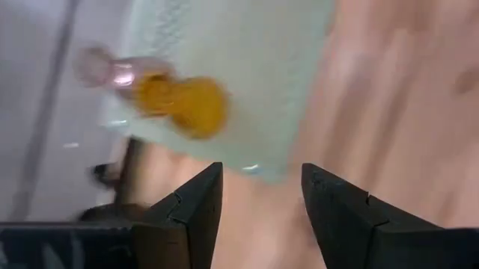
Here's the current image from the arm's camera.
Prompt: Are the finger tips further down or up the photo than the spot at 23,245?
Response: Up.

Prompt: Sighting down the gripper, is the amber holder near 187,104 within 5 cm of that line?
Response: No.

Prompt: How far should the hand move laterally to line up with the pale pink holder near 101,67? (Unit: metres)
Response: 0.124 m to the left.

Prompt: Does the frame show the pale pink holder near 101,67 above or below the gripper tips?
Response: Above.

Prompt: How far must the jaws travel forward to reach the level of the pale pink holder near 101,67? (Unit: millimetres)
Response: 105 mm.

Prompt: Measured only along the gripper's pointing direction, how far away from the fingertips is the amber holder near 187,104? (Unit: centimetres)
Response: 14.0 cm.

